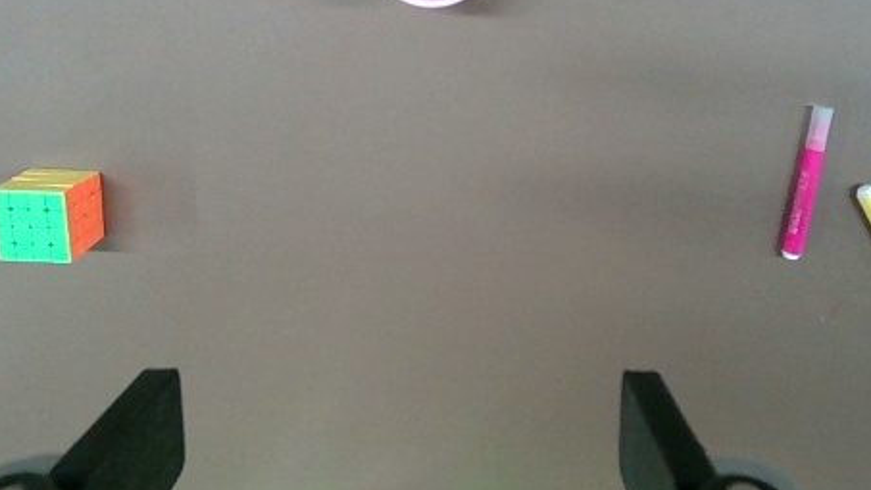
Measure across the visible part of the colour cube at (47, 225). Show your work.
Physical size ≈ 7.6 cm
Opposite edges: (47, 170), (47, 262)
Size in pixels = 262 − 170 = 92 px
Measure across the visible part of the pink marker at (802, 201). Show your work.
Physical size ≈ 13.1 cm
Opposite edges: (790, 259), (823, 107)
Size in pixels = √((823 − 790)² + (259 − 107)²) = 156 px
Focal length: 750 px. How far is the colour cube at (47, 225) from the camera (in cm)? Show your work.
Distance = focal length × physical size ÷ size in pixels = 750 × 7.6 ÷ 92 = 62.0 cm
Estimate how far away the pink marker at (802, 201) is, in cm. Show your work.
Distance = focal length × physical size ÷ size in pixels = 750 × 13.1 ÷ 156 = 63.0 cm
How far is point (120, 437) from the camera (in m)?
0.123
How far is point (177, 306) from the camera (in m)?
0.659
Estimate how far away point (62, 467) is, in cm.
11.6
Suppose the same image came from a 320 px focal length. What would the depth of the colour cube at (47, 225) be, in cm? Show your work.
Distance = focal length × physical size ÷ size in pixels = 320 × 7.6 ÷ 92 = 26.4 cm
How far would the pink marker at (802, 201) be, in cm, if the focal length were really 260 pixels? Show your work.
Distance = focal length × physical size ÷ size in pixels = 260 × 13.1 ÷ 156 = 21.8 cm
